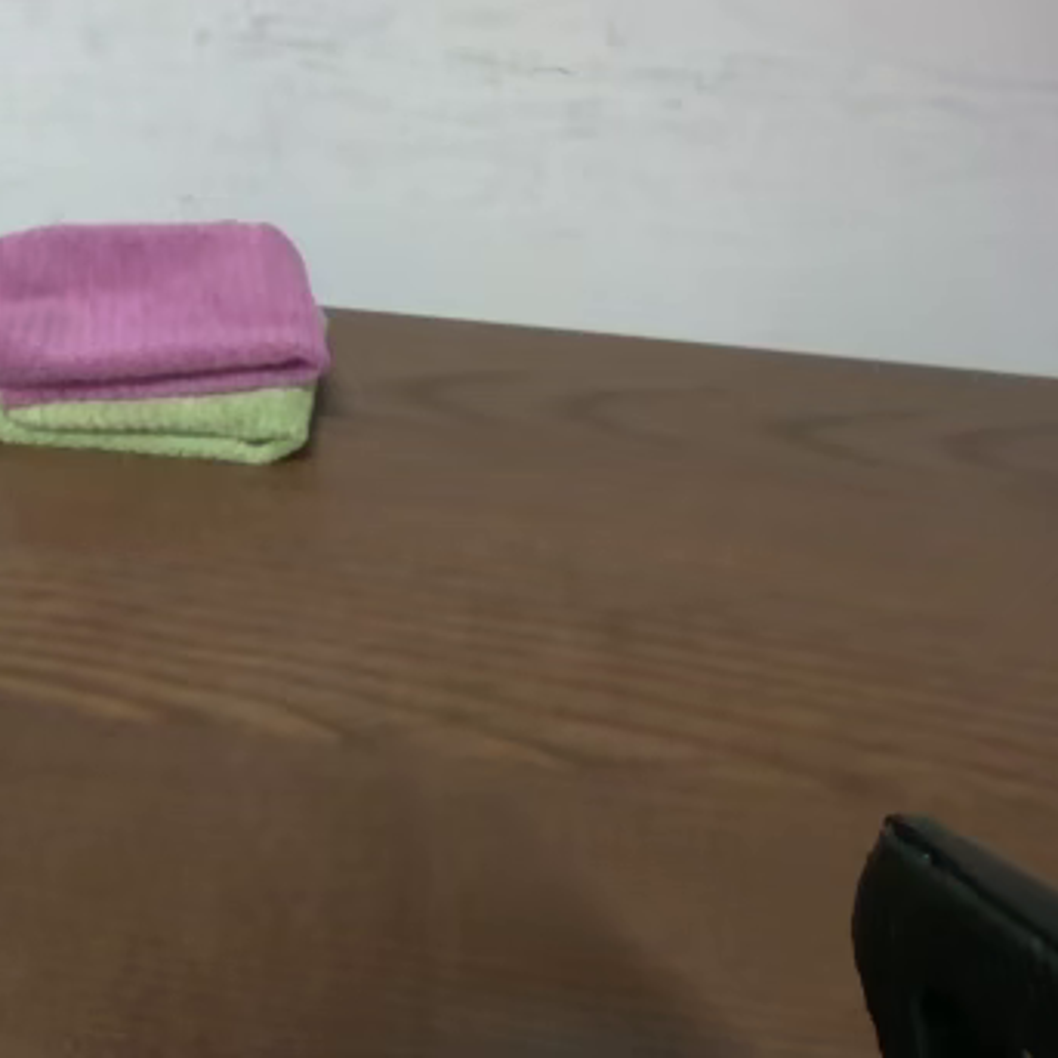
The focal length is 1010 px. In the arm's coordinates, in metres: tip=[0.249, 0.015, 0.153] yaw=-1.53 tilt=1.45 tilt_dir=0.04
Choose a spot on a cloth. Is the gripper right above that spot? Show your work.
Cloth: pixel (134, 313)
Where the gripper would land: below the picture
Error right in the picture ≈ -0.117 m
Error up in the picture ≈ 0.378 m
Picture right, in the arm's axes = (cos(yaw), sin(yaw)) = (cos(-1.53), sin(-1.53)) = (0.041, -0.999)
Picture up, in the arm's axes = (-sin(yaw), cos(yaw)) = (0.999, 0.041)
Move = error right × picture right + error up × picture up = -0.117 × (0.041, -0.999) + 0.378 × (0.999, 0.041) = (0.373, 0.132) m
New position = tip + move = (0.249, 0.015) + (0.373, 0.132) = (0.622, 0.147) m
Length of the move = √(0.373² + 0.132²) = 0.396 m
Lined up (within 0.02 m)? 0.396 ≥ 0.02, so no
